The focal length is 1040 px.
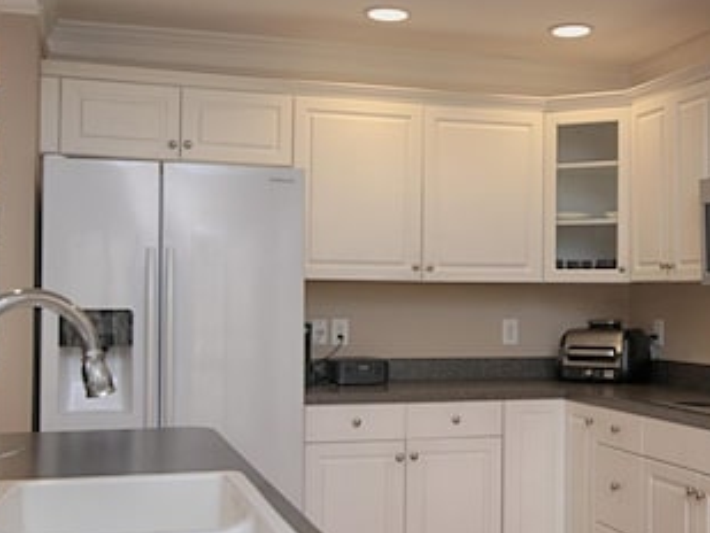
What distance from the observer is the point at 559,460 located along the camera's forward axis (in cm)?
408

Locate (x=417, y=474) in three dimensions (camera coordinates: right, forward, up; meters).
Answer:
(0.24, 3.97, -0.80)

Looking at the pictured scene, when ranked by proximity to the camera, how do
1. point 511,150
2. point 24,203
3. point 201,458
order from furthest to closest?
point 511,150
point 24,203
point 201,458

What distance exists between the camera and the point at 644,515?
349 centimetres

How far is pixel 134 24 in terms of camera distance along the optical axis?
4226 millimetres

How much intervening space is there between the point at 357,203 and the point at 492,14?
901 mm

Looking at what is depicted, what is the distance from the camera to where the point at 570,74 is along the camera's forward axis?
15.6 ft

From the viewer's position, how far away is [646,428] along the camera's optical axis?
3.49m

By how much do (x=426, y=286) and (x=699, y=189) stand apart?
4.57ft

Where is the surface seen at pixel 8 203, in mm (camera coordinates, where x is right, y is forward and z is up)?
(-1172, 3656, 214)

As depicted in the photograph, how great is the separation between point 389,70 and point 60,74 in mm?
1415

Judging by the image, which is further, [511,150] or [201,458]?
[511,150]

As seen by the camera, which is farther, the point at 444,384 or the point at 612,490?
the point at 444,384

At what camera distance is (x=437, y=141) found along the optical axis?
4258 millimetres

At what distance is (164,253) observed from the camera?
142 inches

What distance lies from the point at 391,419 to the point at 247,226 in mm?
925

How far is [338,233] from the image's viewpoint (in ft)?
13.6

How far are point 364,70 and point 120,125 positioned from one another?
3.79 feet

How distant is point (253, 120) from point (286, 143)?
150 millimetres

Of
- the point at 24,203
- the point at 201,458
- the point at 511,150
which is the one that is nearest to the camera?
the point at 201,458

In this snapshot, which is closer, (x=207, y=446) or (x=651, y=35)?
(x=207, y=446)

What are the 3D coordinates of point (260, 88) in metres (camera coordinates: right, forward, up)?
(-0.36, 4.04, 0.68)

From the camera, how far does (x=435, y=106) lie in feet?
14.0
